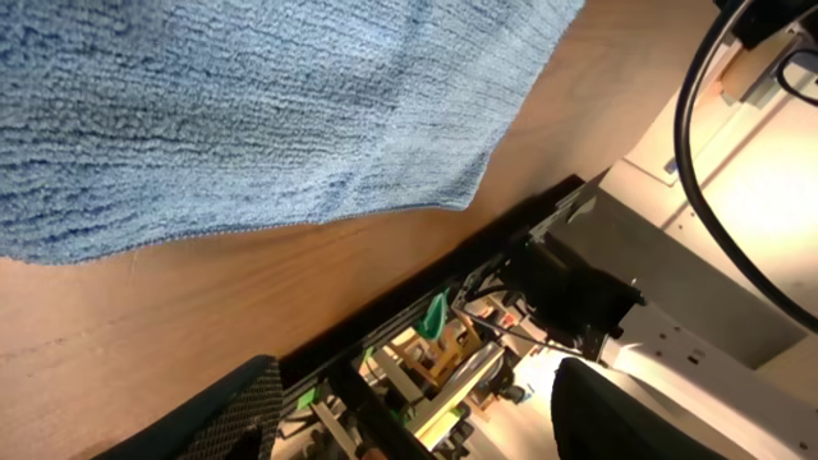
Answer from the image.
The gripper tips — how far from the blue cloth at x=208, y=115?
[A] 18.3 cm
[B] 10.3 cm
[B]
